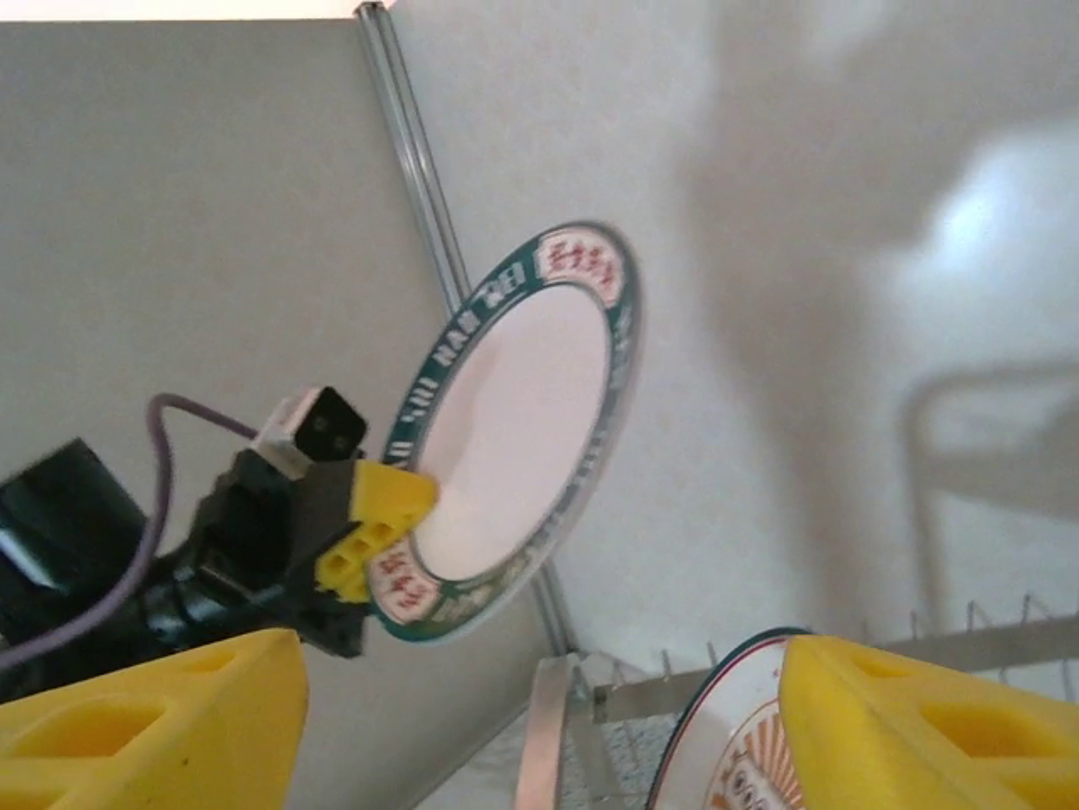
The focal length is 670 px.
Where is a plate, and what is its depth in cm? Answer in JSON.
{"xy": [511, 412], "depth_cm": 28.4}
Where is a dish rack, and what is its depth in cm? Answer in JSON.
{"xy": [597, 733], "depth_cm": 39.3}
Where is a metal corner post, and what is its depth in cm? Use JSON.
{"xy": [376, 26], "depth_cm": 79.3}
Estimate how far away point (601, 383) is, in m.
0.238
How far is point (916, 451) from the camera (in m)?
0.517
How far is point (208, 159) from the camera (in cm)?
69.9
